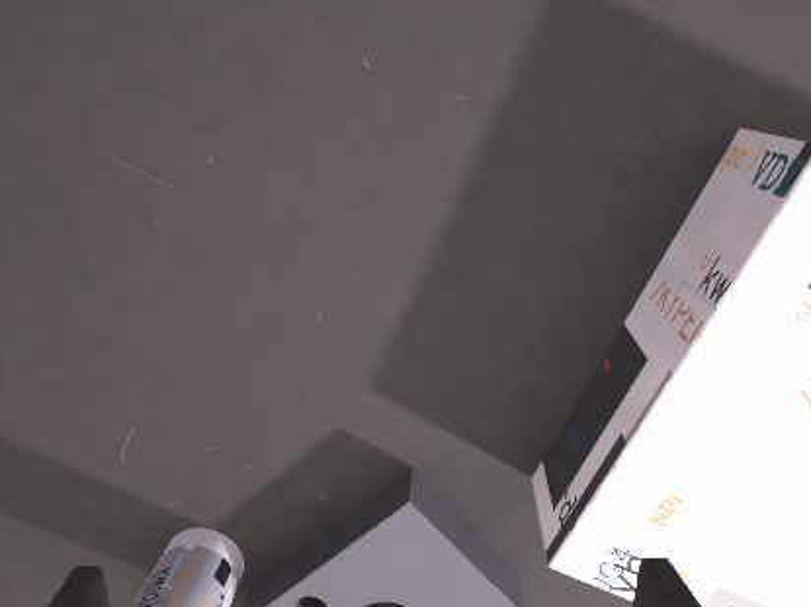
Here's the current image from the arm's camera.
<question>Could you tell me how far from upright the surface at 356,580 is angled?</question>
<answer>90°</answer>
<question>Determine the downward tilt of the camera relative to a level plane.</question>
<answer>73°</answer>
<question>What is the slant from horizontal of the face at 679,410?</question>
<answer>0°</answer>
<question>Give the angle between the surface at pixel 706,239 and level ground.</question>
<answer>90°</answer>
